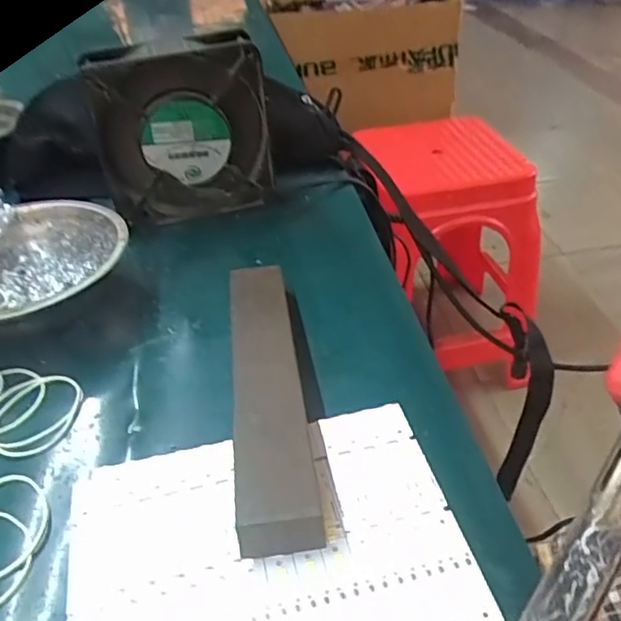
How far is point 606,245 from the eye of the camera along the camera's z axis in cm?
166.8

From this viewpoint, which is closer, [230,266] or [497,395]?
[230,266]

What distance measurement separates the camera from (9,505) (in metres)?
0.270

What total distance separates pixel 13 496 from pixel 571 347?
4.034ft

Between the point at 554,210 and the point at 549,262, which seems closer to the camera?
the point at 549,262

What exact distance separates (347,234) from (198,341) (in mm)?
142

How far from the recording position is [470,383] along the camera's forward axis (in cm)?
130.7

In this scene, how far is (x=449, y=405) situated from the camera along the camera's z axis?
0.999 feet

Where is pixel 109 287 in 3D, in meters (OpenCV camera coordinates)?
(-0.128, -0.015, 0.386)

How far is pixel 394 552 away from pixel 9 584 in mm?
153

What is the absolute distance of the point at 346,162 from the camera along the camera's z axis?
0.525 m

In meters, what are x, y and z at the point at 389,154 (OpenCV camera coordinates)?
(0.140, -0.277, 1.078)

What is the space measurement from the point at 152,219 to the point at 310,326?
0.553 ft

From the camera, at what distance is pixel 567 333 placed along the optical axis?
130.3 centimetres

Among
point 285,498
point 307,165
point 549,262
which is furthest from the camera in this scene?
point 549,262

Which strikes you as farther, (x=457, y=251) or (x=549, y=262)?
(x=549, y=262)

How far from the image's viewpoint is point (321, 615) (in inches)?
8.49

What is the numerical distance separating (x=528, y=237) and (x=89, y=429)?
974 millimetres

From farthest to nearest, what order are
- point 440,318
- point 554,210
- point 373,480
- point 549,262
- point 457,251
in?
point 554,210 > point 549,262 > point 457,251 > point 440,318 > point 373,480

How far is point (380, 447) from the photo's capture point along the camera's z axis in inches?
10.83

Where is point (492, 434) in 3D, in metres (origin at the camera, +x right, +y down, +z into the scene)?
(0.354, 0.241, 1.184)

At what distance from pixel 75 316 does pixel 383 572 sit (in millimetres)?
239

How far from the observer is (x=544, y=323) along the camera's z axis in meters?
1.325
